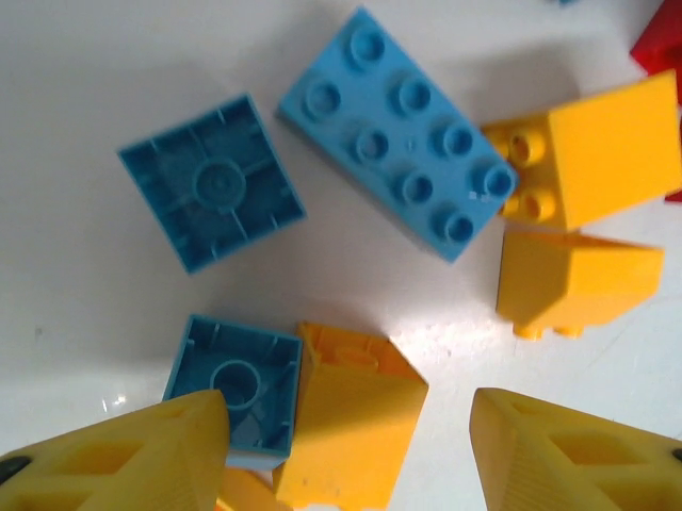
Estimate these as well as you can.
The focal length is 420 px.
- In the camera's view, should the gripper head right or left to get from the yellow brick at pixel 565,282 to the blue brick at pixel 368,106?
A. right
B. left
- B
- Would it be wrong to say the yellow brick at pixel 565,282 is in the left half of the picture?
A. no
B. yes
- B
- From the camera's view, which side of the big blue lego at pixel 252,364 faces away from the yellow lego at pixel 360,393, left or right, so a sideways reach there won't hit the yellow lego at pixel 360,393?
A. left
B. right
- A
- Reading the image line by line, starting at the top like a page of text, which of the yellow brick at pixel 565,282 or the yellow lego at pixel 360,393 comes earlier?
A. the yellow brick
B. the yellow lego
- A
